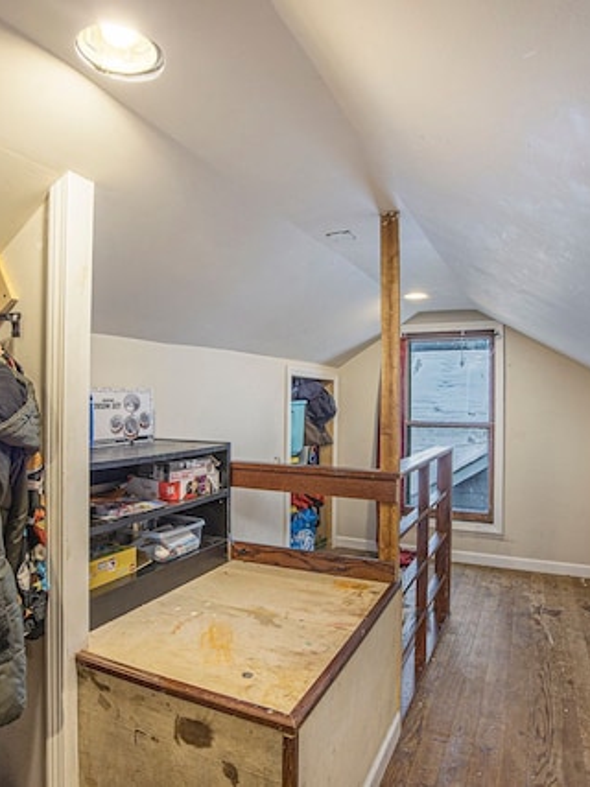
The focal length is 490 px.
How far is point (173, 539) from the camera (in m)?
1.768
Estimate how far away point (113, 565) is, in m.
1.533
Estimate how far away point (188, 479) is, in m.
1.732
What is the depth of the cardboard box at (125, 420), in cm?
194.1
